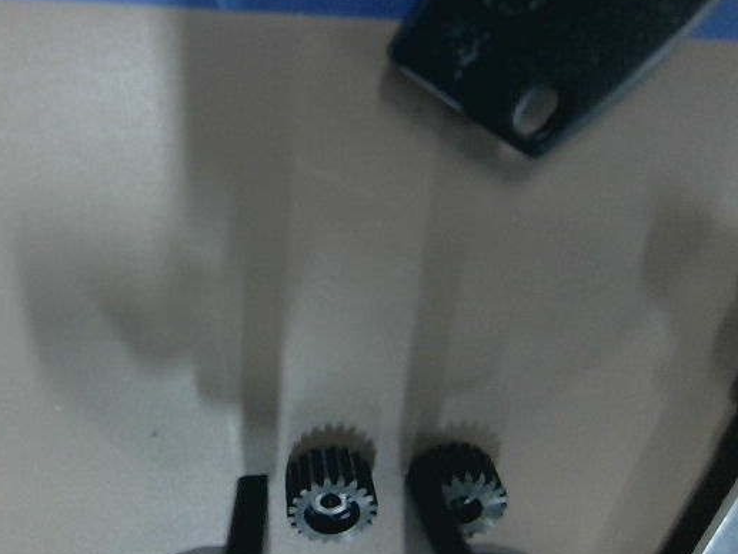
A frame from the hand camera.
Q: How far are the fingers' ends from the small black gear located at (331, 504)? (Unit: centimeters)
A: 0.3 cm, roughly.
